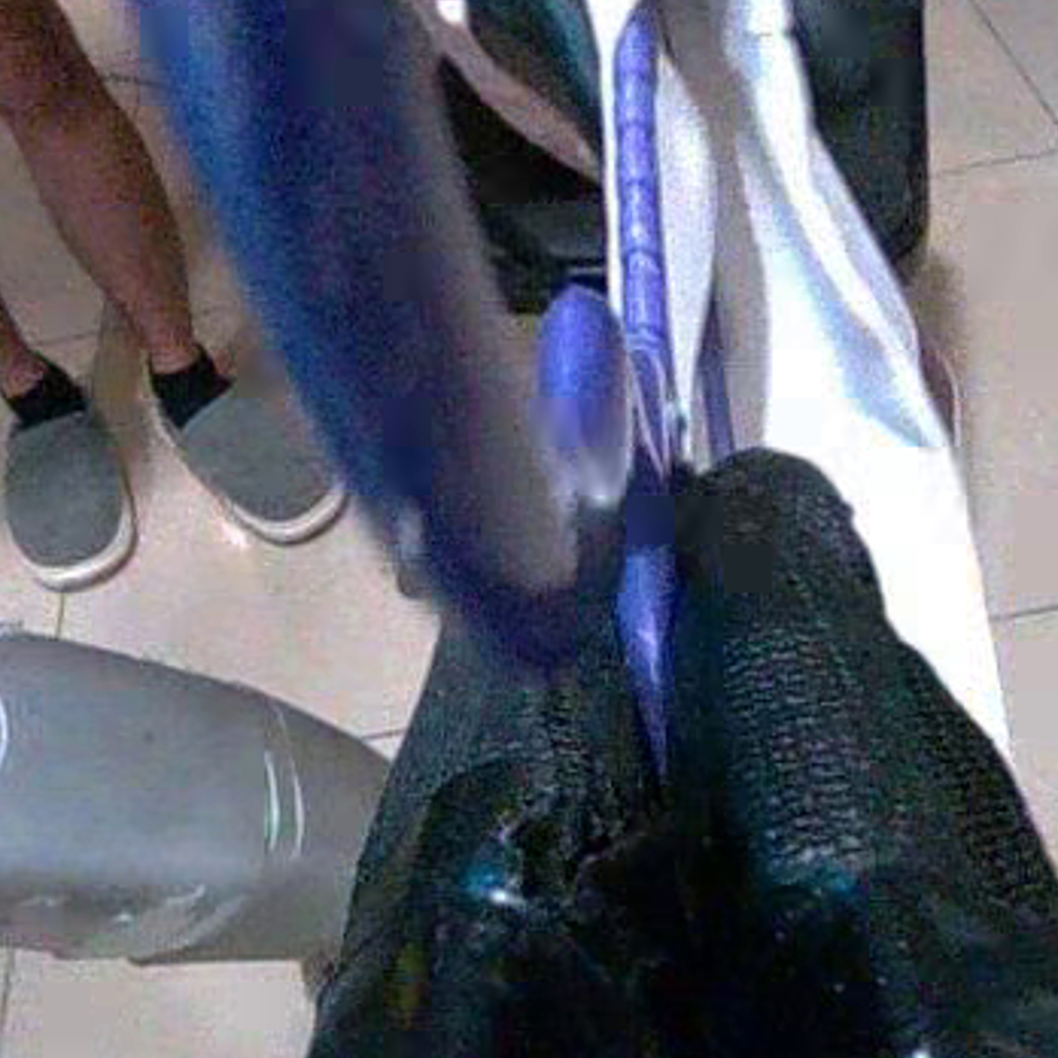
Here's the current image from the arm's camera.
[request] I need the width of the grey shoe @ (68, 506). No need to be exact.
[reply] Roughly 11 centimeters.
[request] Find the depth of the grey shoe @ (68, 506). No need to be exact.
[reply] Roughly 116 centimeters.
